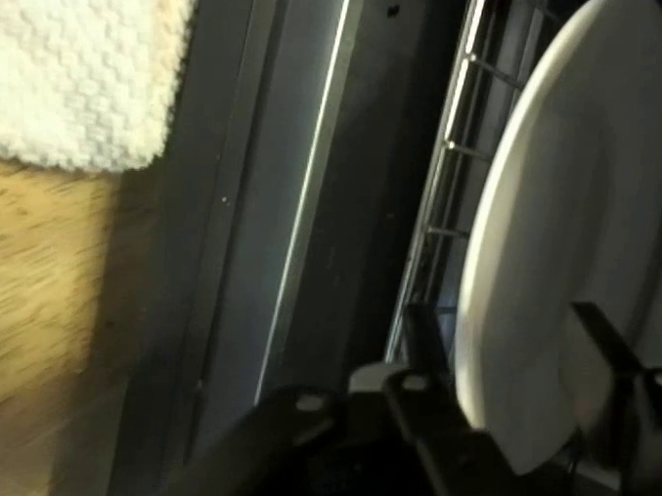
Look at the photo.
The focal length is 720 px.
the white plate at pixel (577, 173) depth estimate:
0.248 m
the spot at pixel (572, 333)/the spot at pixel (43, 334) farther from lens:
the spot at pixel (43, 334)
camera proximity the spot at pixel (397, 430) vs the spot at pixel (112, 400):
the spot at pixel (397, 430)
